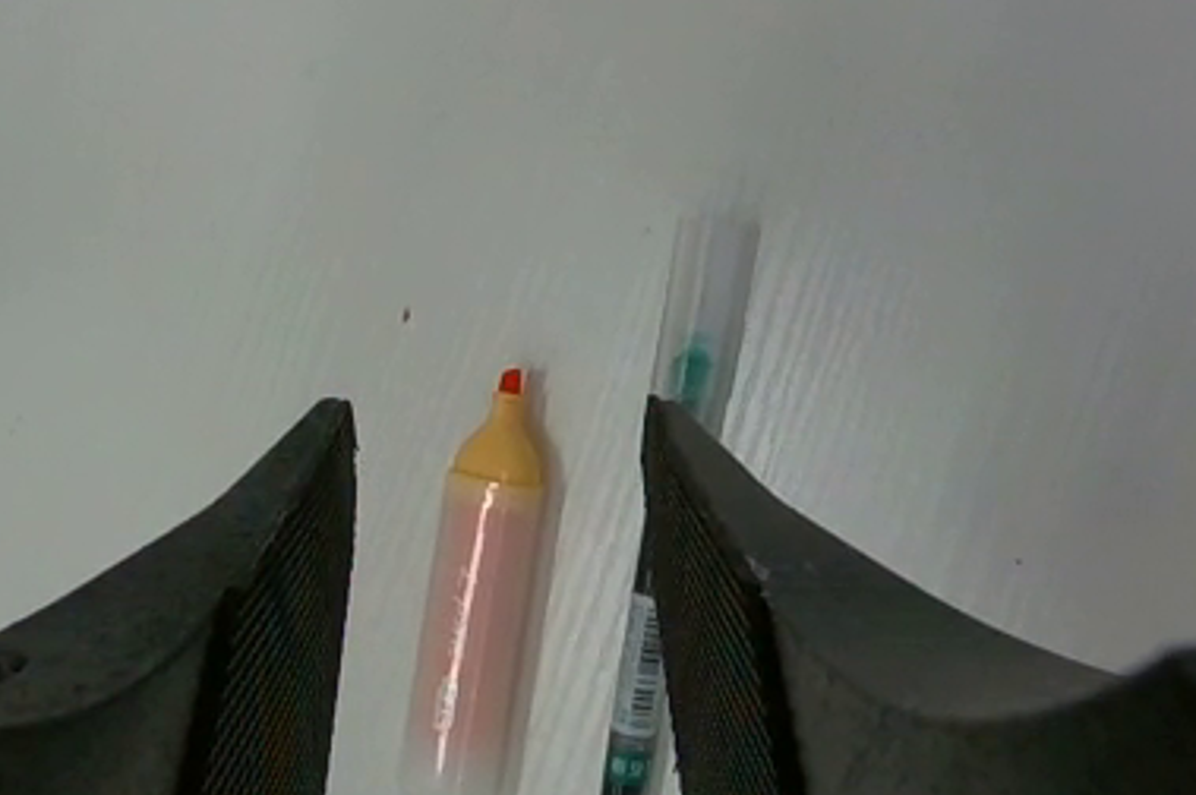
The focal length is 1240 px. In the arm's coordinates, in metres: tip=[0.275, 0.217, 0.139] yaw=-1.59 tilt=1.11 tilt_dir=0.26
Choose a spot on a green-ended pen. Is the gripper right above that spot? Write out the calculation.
Green-ended pen: pixel (711, 247)
Where the gripper would land: (795, 447)
Error right in the image ≈ -0.017 m
Error up in the image ≈ 0.044 m
Image right, in the arm's axes = (cos(yaw), sin(yaw)) = (cos(-1.59), sin(-1.59)) = (-0.019, -1.000)
Image up, in the arm's axes = (-sin(yaw), cos(yaw)) = (1.000, -0.019)
Move = error right * image right + error up * image up = -0.017 * (-0.019, -1.000) + 0.044 * (1.000, -0.019) = (0.044, 0.016) m
Goal = tip + move = (0.275, 0.217) + (0.044, 0.016) = (0.319, 0.233) m
Distance to move = sqrt(0.044^2 + 0.016^2) = 0.047 m
Lined up (within 0.02 m)? 0.047 >= 0.02, so no
